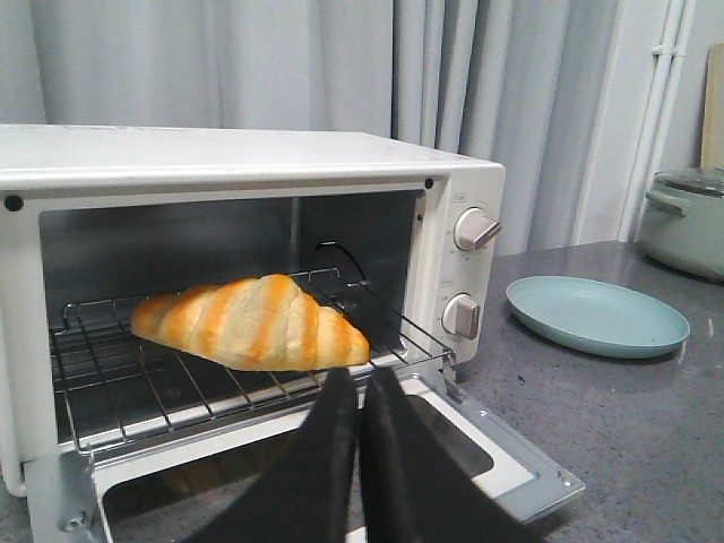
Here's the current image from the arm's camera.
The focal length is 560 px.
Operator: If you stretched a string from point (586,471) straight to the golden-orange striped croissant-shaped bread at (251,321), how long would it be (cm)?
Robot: 26.9 cm
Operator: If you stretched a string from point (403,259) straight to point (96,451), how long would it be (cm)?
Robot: 25.9 cm
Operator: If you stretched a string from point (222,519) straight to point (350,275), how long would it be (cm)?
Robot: 47.2 cm
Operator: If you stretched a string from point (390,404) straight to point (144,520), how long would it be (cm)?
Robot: 30.2 cm
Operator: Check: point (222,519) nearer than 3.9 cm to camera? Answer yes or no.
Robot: No
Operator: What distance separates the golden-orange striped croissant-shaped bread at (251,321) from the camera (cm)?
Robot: 34.4 cm
